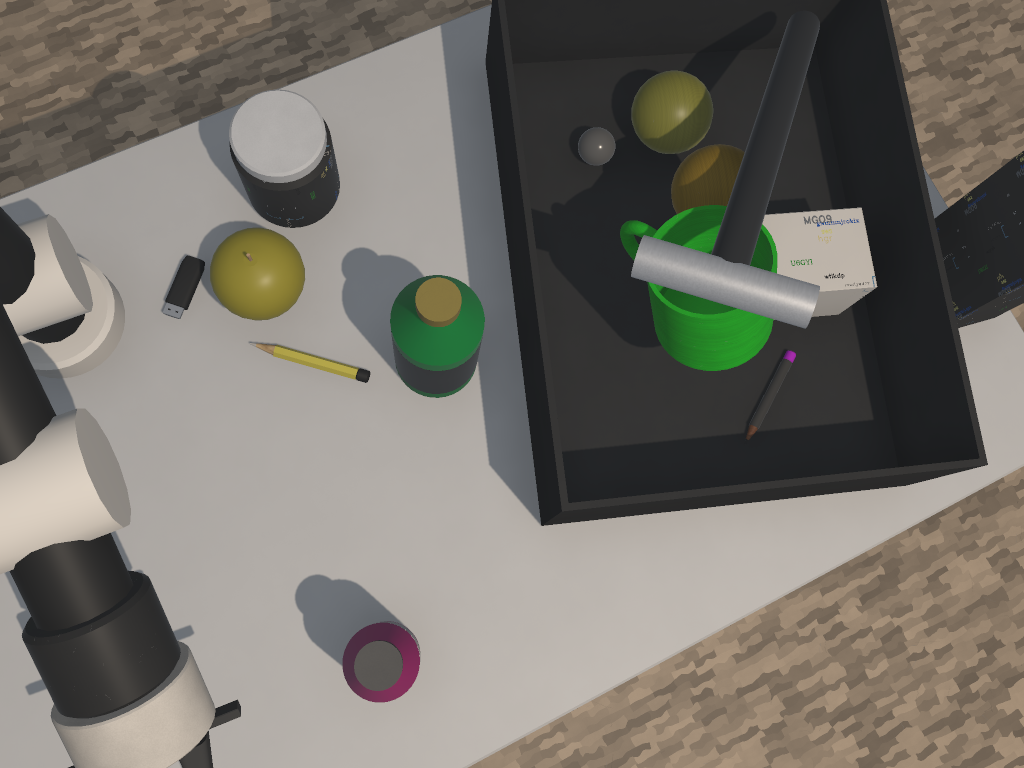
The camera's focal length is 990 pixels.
- the ball at (672, 112) depth from viewpoint: 0.79m
- camera range to the plug at (184, 286): 0.78m
- range to the bottle at (381, 661): 0.61m
- the hammer at (747, 207) z distance from camera: 0.63m
- the point at (758, 420) z-depth: 0.79m
- the point at (2, 286) depth value: 0.63m
